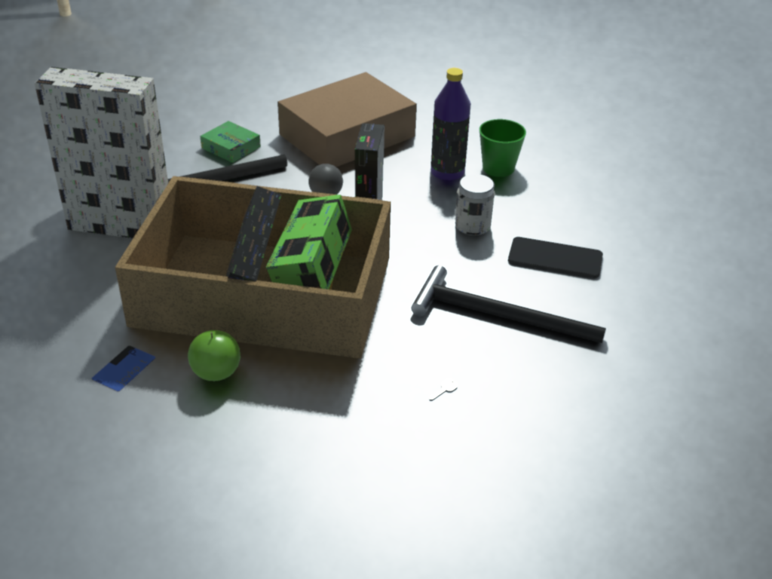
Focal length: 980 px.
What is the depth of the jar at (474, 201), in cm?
171.9
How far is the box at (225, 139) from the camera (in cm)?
202.3
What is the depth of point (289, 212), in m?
1.665
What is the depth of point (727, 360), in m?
1.520
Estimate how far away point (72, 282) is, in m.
1.635
